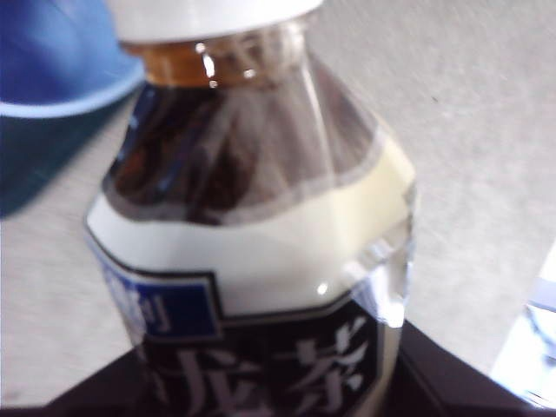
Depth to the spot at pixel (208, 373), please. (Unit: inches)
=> Roughly 2.3 inches from the viewpoint.
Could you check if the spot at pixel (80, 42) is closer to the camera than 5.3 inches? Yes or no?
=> No
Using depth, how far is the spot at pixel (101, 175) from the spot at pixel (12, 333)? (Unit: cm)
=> roughly 9.4 centimeters
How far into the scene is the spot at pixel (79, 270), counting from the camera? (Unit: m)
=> 0.220 meters from the camera.
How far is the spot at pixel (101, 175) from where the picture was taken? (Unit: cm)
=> About 22.0 centimeters from the camera.
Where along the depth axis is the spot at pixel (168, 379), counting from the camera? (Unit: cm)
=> 6.3 centimeters or so.
